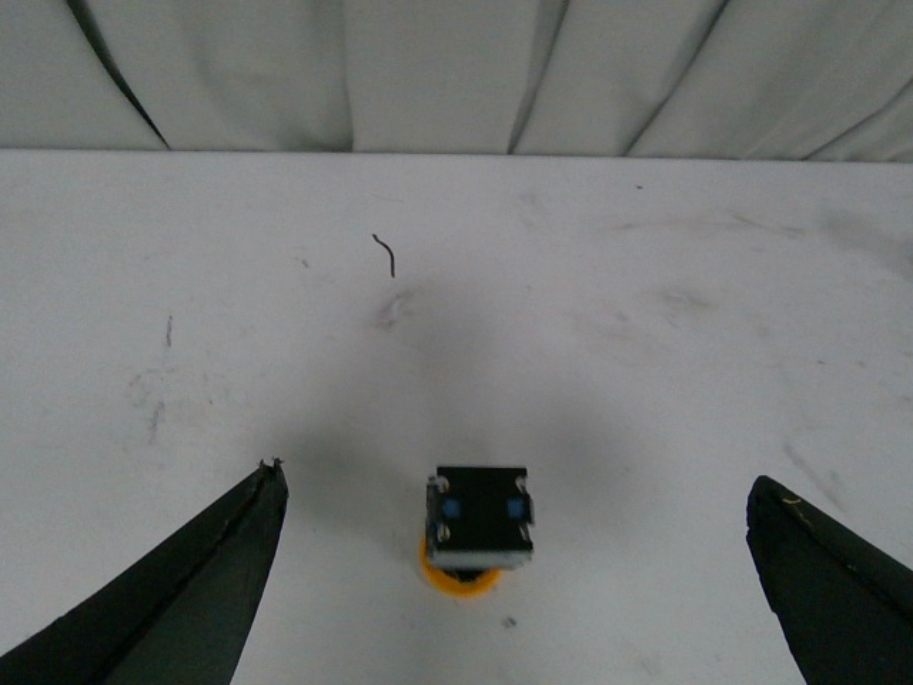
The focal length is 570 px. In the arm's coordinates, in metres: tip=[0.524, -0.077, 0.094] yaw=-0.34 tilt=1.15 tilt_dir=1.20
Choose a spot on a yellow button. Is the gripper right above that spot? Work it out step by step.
Yellow button: at (481, 525)
Spot straight below the gripper: (437, 636)
Gap right in the picture ≈ 0.008 m
Gap up in the picture ≈ 0.021 m
Picture right, in the arm's axes = (cos(yaw), sin(yaw)) = (cos(-0.34), sin(-0.34)) = (0.943, -0.333)
Picture up, in the arm's axes = (-sin(yaw), cos(yaw)) = (0.333, 0.943)
Move = gap right × picture right + gap up × picture up = 0.008 × (0.943, -0.333) + 0.021 × (0.333, 0.943) = (0.015, 0.017) m
Goal = tip + move = (0.524, -0.077) + (0.015, 0.017) = (0.539, -0.060) m
Length of the move = √(0.015² + 0.017²) = 0.023 m
Lined up (within 0.02 m)? 0.023 ≥ 0.02, so no
